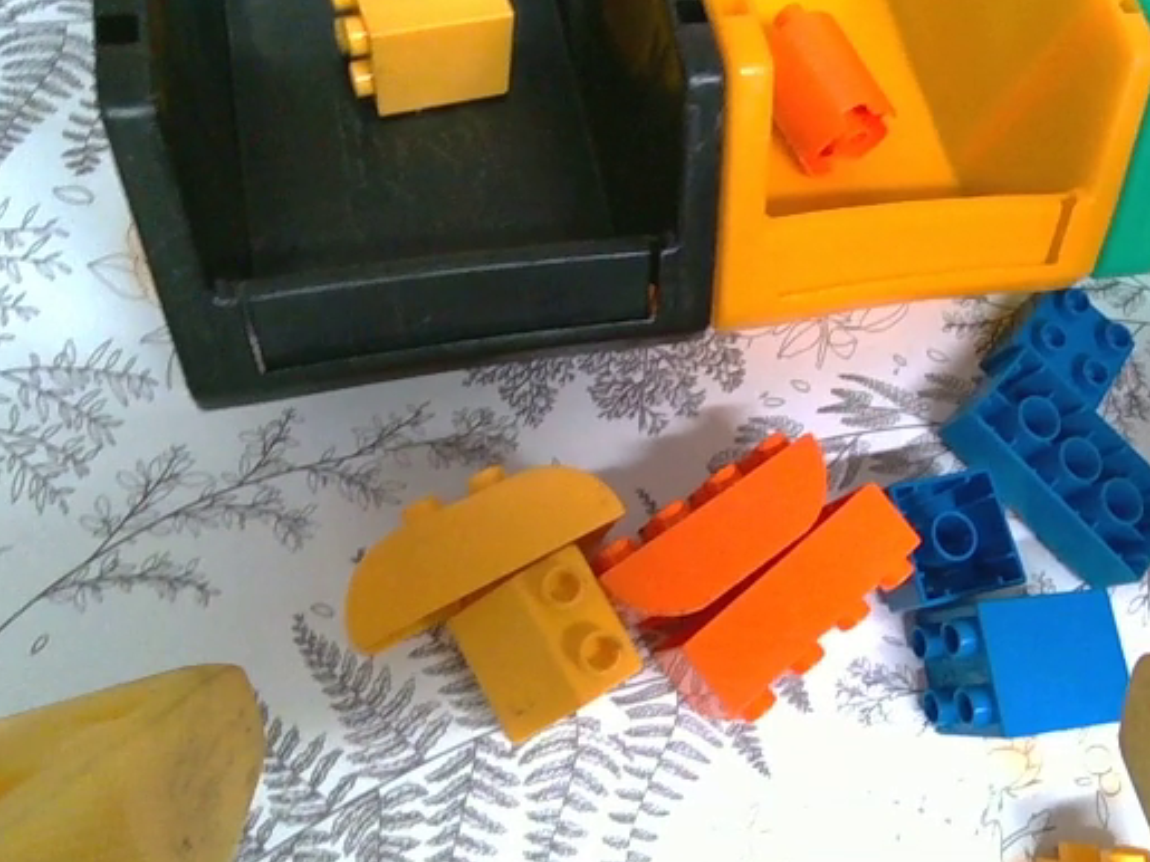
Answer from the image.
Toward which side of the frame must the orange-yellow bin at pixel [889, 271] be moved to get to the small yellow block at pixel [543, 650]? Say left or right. left
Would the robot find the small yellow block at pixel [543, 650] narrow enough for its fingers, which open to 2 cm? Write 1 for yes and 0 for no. 0
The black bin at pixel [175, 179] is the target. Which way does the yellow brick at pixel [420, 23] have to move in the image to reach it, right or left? left
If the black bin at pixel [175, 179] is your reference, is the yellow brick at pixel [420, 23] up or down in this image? up
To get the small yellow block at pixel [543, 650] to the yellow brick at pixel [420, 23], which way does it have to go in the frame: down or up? up
